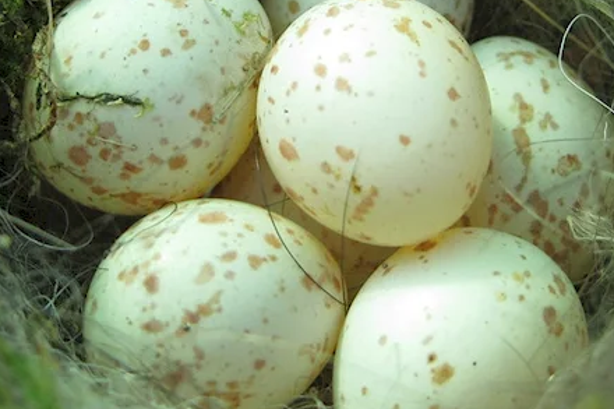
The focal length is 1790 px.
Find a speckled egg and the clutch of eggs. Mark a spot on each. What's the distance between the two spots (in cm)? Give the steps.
Speckled egg: at (216, 307), depth ≈ 9.7 cm
Clutch of eggs: at (328, 187), depth ≈ 9.9 cm
Difference in the image plane ≈ 0.9 cm
Depth difference = 9.9 - 9.7 = 0.2 cm
Total distance = √(difference in the image plane² + depth difference²) = √(0.9² + 0.2²) = 0.9 cm
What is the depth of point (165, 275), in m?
0.098
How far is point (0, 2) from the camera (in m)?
0.105
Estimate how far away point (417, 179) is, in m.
0.097
